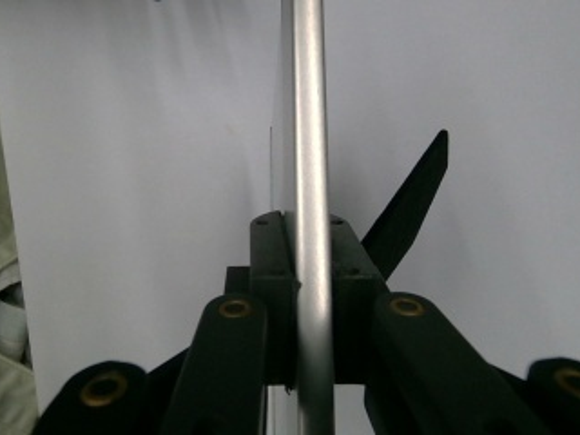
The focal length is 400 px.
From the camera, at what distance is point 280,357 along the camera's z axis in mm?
77

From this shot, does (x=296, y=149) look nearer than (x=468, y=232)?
Yes

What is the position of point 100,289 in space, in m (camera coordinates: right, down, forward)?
(-0.133, 0.050, 0.267)

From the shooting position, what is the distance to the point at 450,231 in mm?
279

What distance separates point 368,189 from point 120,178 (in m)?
0.178

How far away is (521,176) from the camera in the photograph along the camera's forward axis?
286 mm

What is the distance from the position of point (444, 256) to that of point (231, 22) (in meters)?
0.231

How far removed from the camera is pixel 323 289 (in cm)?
7.7

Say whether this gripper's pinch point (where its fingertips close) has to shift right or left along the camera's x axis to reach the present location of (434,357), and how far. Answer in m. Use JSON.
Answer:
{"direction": "right", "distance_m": 0.021}

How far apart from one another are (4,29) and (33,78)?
49mm

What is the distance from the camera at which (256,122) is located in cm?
28.6

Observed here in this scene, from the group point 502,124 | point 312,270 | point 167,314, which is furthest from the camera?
point 502,124

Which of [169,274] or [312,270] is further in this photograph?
[169,274]

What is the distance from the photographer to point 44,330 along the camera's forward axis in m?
0.262

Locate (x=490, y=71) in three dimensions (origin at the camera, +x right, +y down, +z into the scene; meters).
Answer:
(0.146, -0.107, 0.297)

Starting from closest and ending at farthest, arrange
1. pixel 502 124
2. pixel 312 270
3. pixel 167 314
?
pixel 312 270 < pixel 167 314 < pixel 502 124

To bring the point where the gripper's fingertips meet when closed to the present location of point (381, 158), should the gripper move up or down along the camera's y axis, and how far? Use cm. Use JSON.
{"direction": "up", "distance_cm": 4.8}

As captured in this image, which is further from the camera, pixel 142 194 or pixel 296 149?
pixel 142 194

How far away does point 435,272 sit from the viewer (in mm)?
274

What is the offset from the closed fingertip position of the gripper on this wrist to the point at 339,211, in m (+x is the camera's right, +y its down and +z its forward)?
(0.033, -0.011, 0.164)

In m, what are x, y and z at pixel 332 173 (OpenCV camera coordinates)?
(0.029, -0.031, 0.280)

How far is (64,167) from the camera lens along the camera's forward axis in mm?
278

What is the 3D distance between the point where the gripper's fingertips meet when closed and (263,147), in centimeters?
18.1

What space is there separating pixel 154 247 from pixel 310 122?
0.718 ft

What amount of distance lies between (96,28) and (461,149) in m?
0.288

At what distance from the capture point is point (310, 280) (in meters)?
0.077
